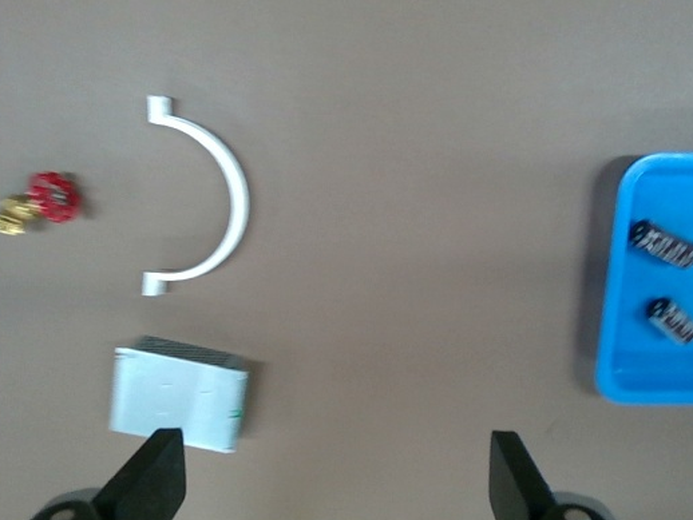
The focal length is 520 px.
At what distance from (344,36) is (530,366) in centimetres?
39.5

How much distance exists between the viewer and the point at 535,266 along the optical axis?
1.760ft

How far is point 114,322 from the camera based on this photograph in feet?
1.868

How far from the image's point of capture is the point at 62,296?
56.4 centimetres

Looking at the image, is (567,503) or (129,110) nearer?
(567,503)

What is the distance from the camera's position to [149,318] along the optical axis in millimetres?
567

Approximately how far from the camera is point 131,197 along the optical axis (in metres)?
0.536

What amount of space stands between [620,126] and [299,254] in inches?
13.65

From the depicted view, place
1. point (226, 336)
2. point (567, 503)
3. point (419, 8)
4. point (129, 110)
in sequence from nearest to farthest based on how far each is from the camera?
point (567, 503) < point (419, 8) < point (129, 110) < point (226, 336)

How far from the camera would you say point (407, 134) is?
51.0cm

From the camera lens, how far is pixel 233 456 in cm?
60.3

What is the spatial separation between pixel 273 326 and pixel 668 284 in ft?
1.390

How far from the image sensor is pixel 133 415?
553 millimetres

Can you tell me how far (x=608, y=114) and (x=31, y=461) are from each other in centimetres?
73.9

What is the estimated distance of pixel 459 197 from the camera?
52.3cm

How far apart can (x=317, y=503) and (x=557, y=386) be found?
311 millimetres

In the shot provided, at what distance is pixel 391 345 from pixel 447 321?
0.217 ft

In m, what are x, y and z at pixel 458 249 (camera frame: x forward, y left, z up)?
(0.535, -0.116, 0.011)

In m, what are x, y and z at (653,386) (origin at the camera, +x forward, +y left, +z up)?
(0.540, -0.331, -0.137)

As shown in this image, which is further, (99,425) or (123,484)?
(99,425)

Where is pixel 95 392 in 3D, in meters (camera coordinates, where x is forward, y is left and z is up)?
(0.590, 0.281, -0.148)

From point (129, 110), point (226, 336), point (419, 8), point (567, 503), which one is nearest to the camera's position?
point (567, 503)
